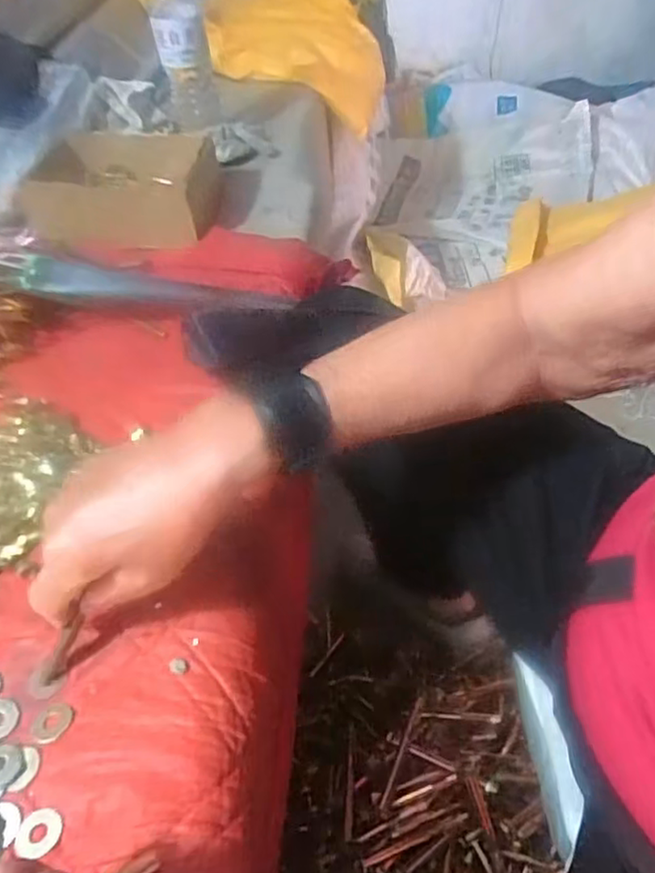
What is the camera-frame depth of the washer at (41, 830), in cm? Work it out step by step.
Opposite edges: (38, 809), (38, 859)
Actual size across the view ≈ 2.5 cm
Size in the image = 859 - 809 = 50 px
Focal length ≈ 650 px
Distance from the camera = focal length × actual size / size in the image = 650 × 2.5 / 50 = 32.5 cm
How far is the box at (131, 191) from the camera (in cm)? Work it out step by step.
Opposite edges: (17, 192), (221, 192)
Actual size across the view ≈ 23.4 cm
Size in the image = 221 - 17 = 204 px
Distance from the camera = focal length × actual size / size in the image = 650 × 23.4 / 204 = 74.6 cm
